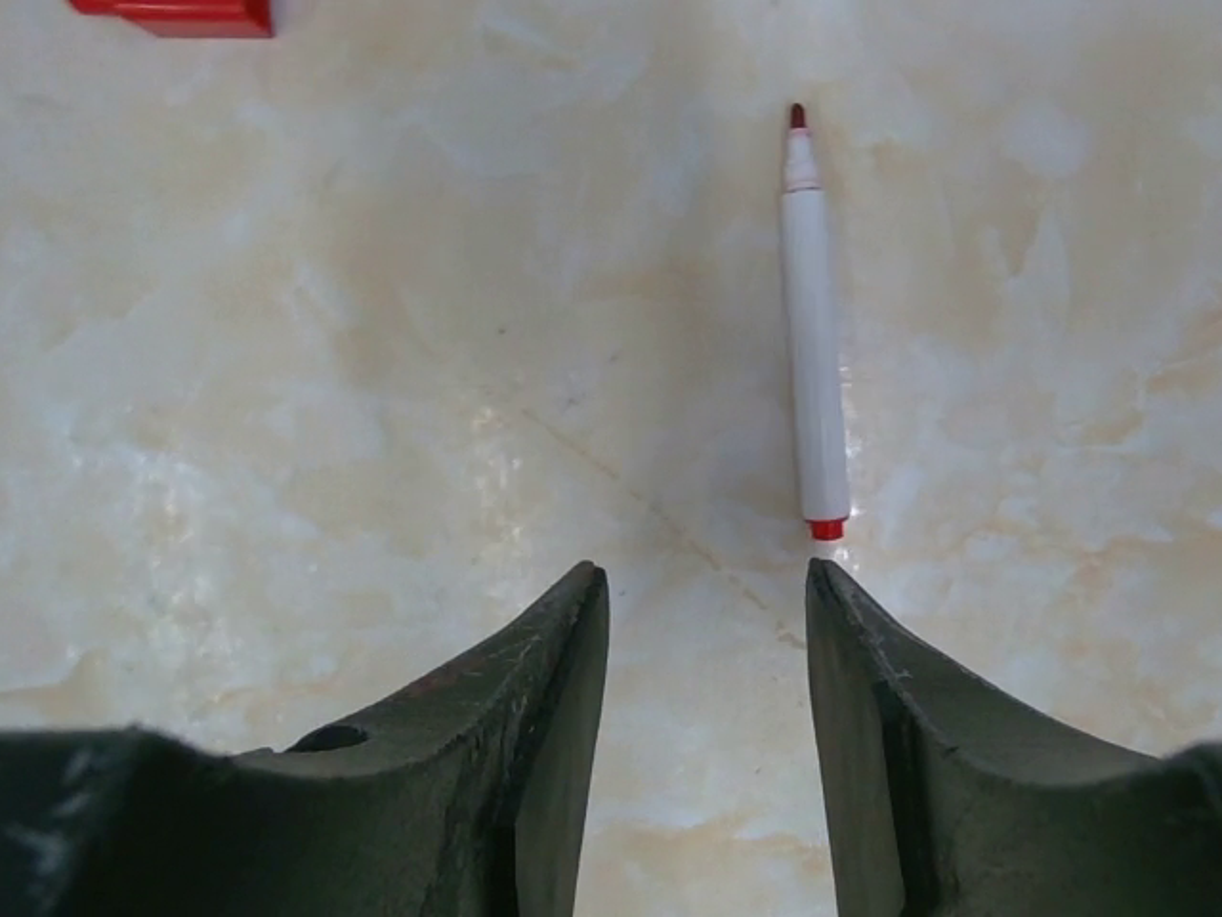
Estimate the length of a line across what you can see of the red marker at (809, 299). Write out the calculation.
Physical span ≈ 9.1 cm
Opposite edges: (795, 104), (827, 540)
Span in the image = √((827 − 795)² + (540 − 104)²) = 437 px
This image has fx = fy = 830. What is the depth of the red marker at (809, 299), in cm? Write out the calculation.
Distance from the camera = focal length × physical span / span in the image = 830 × 9.1 / 437 = 17.3 cm
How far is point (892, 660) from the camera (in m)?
0.10
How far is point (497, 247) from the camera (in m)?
0.17
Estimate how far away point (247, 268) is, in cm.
17.0
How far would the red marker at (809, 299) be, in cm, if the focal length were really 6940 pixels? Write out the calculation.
Distance from the camera = focal length × physical span / span in the image = 6940 × 9.1 / 437 = 144.5 cm
